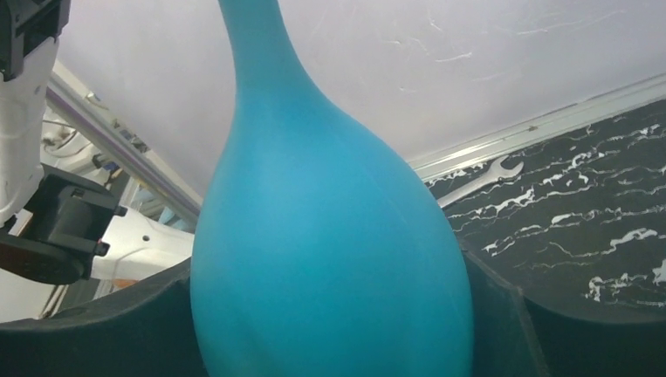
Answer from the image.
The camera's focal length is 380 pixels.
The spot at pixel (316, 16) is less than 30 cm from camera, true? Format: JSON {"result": false}
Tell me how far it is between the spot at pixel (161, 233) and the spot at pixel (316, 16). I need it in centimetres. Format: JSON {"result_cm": 35.9}
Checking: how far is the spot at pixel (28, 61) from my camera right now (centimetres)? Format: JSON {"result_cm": 23.2}
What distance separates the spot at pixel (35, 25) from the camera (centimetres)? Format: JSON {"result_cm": 21.9}
